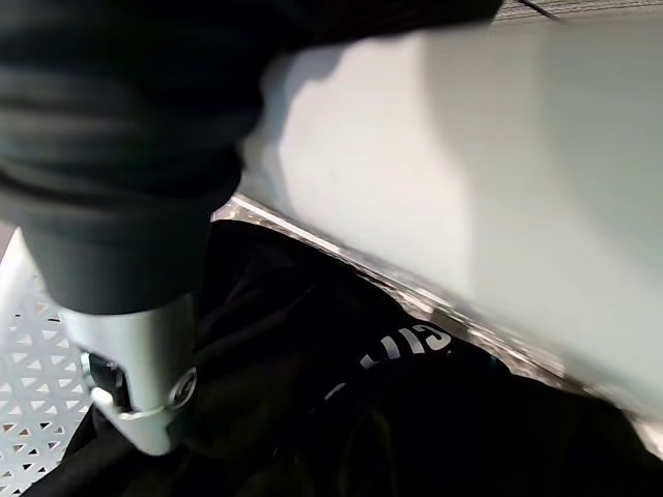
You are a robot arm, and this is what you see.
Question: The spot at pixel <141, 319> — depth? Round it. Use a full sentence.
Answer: Relative to the camera, the spot at pixel <141, 319> sits at a depth of 8 cm.

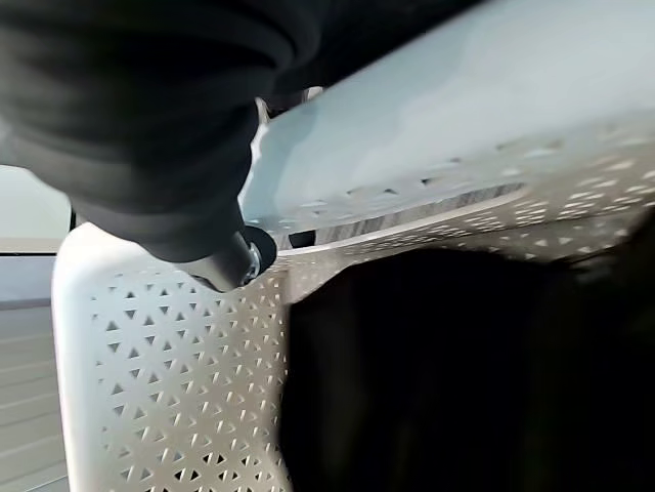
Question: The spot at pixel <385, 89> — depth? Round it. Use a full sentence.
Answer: Relative to the camera, the spot at pixel <385, 89> sits at a depth of 7 cm.

